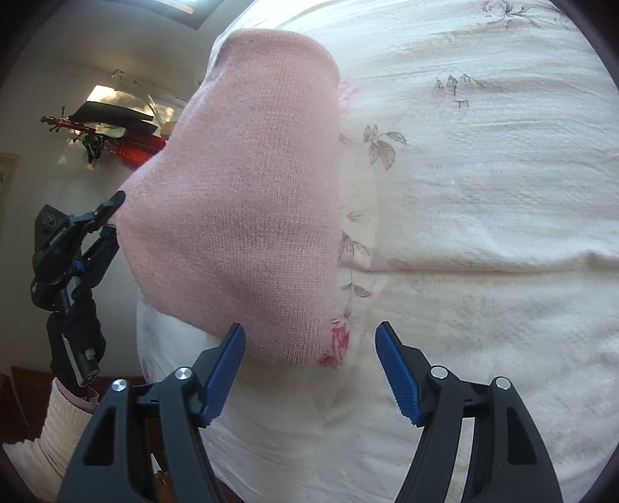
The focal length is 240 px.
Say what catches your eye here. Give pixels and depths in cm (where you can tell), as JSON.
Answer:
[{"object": "cream knit sleeve", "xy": [50, 426]}, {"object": "quilt", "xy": [484, 194], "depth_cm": 14.1}]

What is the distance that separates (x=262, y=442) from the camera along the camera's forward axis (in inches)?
9.05

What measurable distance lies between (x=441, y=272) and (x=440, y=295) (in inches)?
0.69

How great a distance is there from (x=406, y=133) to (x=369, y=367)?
0.209 meters

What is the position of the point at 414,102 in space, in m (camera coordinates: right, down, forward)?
(0.099, -0.153, 0.173)

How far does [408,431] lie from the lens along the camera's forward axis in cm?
15.7

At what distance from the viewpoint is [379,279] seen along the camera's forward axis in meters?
0.188

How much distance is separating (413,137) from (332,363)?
0.215m

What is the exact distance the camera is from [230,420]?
0.855 feet

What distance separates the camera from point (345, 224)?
0.207 metres

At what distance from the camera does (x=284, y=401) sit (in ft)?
0.712

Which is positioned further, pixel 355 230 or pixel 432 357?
pixel 355 230

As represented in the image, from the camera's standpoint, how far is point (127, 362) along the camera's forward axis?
5.092ft

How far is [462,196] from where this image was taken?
0.152 metres

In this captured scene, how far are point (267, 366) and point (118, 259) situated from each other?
1956 millimetres

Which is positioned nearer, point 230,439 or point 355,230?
point 355,230

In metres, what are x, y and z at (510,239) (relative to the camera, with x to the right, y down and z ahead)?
(0.146, -0.017, 0.128)

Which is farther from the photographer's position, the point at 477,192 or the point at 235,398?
the point at 235,398
